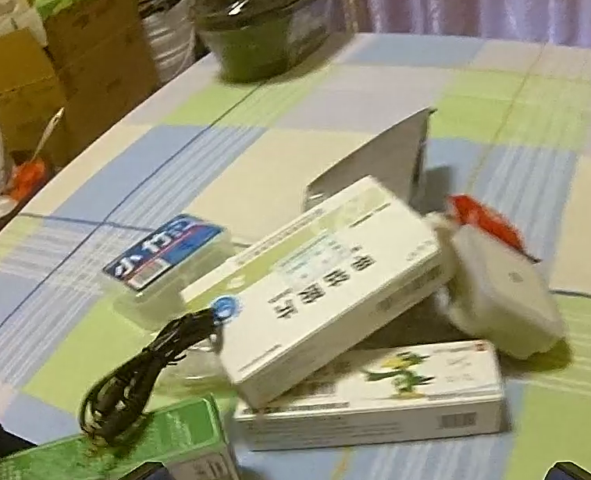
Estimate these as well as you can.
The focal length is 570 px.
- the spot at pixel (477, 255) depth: 27.0 centimetres.
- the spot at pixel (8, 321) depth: 39.5 centimetres.
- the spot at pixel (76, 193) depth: 52.7 centimetres.
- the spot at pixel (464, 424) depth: 24.5 centimetres.
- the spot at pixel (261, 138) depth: 53.3 centimetres.
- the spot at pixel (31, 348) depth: 36.6 centimetres.
